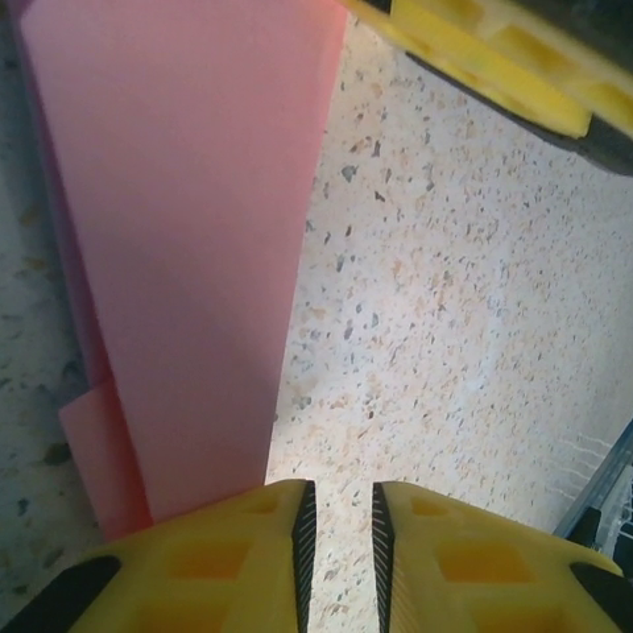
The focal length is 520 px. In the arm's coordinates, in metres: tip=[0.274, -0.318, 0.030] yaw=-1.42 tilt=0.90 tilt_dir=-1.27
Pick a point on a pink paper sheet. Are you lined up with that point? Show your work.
Pink paper sheet: at (183, 106)
Going straight down, the gripper lands at: (267, 461)
Gap right in the image ≈ -0.013 m
Gap up in the image ≈ 0.068 m
Image right, in the arm's axes = (cos(yaw), sin(yaw)) = (cos(-1.42), sin(-1.42)) = (0.150, -0.989)
Image up, in the arm's axes = (-sin(yaw), cos(yaw)) = (0.989, 0.150)
Move = gap right × image right + gap up × image up = -0.013 × (0.150, -0.989) + 0.068 × (0.989, 0.150) = (0.065, 0.023) m
New position = tip + move = (0.274, -0.318) + (0.065, 0.023) = (0.339, -0.295) m
Distance to move = √(0.065² + 0.023²) = 0.069 m
Lined up (within 0.02 m)? 0.069 ≥ 0.02, so no
